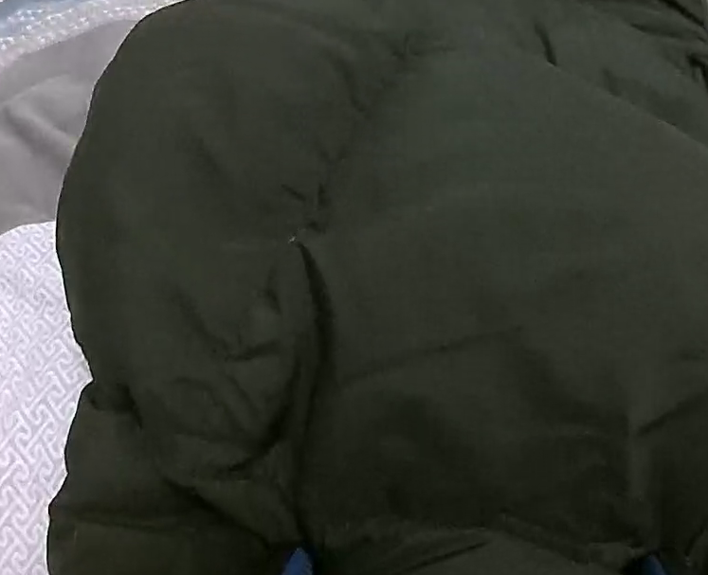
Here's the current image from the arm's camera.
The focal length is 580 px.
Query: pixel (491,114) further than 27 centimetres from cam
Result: No.
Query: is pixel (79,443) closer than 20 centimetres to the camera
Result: Yes.
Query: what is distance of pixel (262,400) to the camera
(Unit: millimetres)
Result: 100 millimetres.
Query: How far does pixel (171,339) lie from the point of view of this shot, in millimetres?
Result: 106 millimetres.
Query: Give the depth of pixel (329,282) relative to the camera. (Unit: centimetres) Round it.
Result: 10 centimetres.
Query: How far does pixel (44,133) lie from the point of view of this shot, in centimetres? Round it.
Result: 25 centimetres.
